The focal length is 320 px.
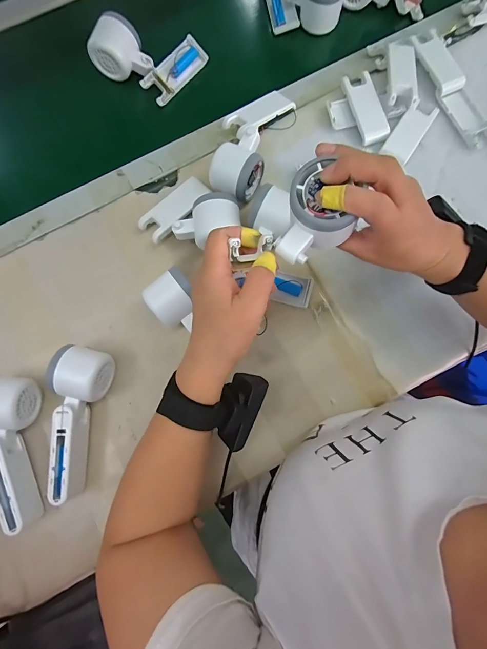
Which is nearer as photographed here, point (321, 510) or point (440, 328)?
point (321, 510)

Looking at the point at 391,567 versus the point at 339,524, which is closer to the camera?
the point at 391,567

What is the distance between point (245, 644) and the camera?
19.0 cm

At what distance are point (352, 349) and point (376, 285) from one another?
3.44 inches

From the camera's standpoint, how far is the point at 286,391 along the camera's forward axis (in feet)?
1.340

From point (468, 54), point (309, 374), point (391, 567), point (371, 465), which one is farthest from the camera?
point (468, 54)

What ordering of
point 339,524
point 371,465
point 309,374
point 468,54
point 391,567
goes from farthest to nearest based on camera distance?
point 468,54
point 309,374
point 371,465
point 339,524
point 391,567

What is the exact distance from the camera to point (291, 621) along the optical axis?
0.184 m

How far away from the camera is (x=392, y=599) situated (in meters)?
0.171

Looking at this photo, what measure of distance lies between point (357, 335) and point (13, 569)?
1.597ft

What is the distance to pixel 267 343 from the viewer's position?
41.9 cm

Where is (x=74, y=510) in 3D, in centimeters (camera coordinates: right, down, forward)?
(-19.5, 21.4, 37.4)

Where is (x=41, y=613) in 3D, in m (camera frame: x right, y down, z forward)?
(-0.299, 0.428, 0.479)

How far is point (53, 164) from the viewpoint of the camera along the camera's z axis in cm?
148.0

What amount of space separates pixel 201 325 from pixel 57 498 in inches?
10.21

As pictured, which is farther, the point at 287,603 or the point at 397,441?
the point at 397,441

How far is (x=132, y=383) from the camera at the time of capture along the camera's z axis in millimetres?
409

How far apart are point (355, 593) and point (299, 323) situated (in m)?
0.284

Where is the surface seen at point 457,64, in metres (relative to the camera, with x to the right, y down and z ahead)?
(0.294, -0.357, 0.445)

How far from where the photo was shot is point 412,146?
0.435 meters

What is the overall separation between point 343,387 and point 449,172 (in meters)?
0.318

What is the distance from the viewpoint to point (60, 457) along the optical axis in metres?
0.358

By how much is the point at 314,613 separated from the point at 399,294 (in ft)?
1.140
